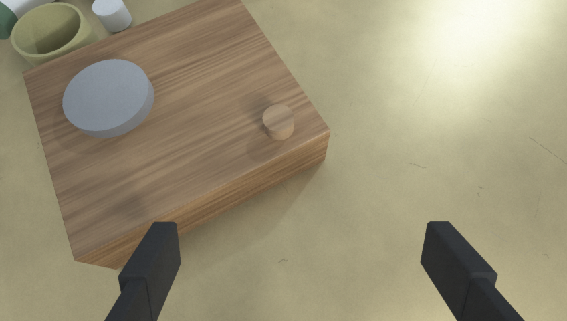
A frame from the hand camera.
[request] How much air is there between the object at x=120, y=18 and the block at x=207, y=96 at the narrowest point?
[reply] Approximately 4.5cm
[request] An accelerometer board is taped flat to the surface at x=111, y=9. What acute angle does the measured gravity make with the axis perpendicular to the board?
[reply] Approximately 0°
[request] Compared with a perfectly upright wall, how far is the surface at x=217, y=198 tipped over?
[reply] Approximately 0°
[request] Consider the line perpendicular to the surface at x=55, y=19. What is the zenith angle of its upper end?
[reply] Approximately 89°
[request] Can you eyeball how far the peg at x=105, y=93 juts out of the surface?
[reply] Approximately 0.8cm
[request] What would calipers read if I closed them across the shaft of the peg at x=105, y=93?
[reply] Approximately 4.4cm
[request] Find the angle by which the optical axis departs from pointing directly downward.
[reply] Approximately 23°
